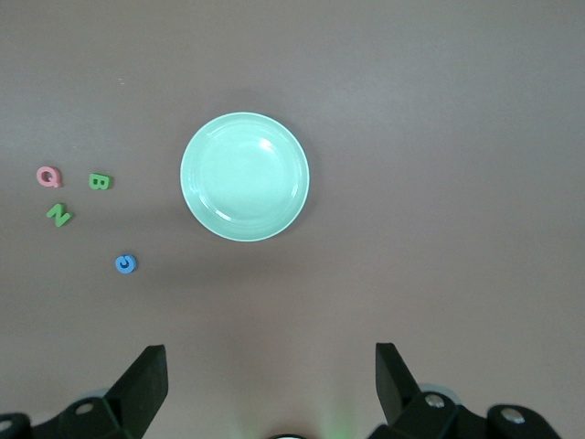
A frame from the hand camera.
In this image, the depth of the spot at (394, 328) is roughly 24.3 inches.
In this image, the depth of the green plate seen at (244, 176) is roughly 22.2 inches.
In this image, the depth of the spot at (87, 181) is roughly 22.6 inches.
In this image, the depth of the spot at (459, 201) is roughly 22.4 inches.
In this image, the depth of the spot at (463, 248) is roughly 23.1 inches.
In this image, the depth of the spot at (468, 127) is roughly 21.5 inches.
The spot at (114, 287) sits 24.1 inches from the camera.
